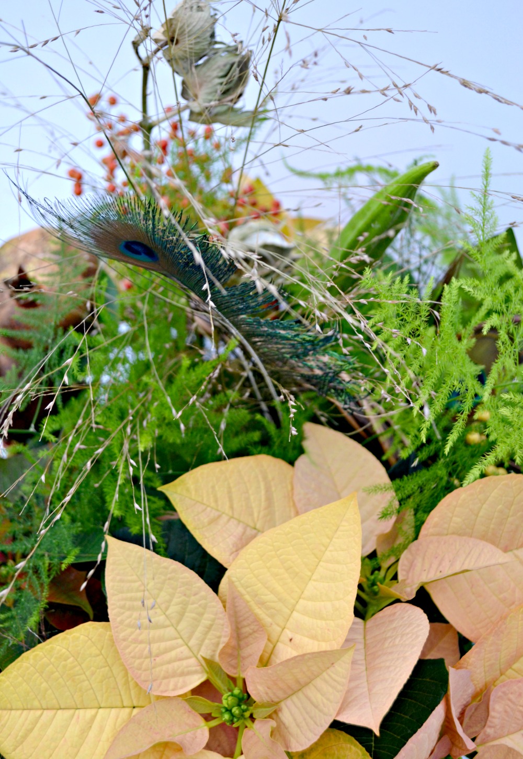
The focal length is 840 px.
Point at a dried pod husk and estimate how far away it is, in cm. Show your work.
Position in the image: (260, 248)
Endpoints: (228, 233), (293, 260)
Apparent size = sqrt((293 - 228)^2 + (260 - 233)^2) = 70 px
True size: about 5.2 cm
Distance from the camera = focal length * true size / apparent size = 840 * 5.2 / 70 = 62.4 cm
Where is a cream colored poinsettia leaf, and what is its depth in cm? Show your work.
Position in the image: (303, 579)
Endpoints: (265, 663), (350, 495)
Apparent size = sqrt((350 - 265)^2 + (663 - 495)^2) = 188 px
True size: about 9.5 cm
Distance from the camera = focal length * true size / apparent size = 840 * 9.5 / 188 = 42.4 cm
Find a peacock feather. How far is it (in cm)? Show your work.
Position in the image: (201, 282)
Endpoints: (19, 188), (349, 382)
Apparent size = sqrt((349 - 19)^2 + (382 - 188)^2) = 383 px
True size: about 20.1 cm
Distance from the camera = focal length * true size / apparent size = 840 * 20.1 / 383 = 44.1 cm
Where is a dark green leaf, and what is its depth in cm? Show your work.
Position in the image: (191, 552)
Endpoints: (162, 522), (218, 584)
Apparent size = sqrt((218 - 162)^2 + (584 - 522)^2) = 84 px
True size: about 4.9 cm
Distance from the camera = focal length * true size / apparent size = 840 * 4.9 / 84 = 49.0 cm
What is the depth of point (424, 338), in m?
0.466
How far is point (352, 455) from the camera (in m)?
0.501
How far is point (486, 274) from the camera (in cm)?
48.6
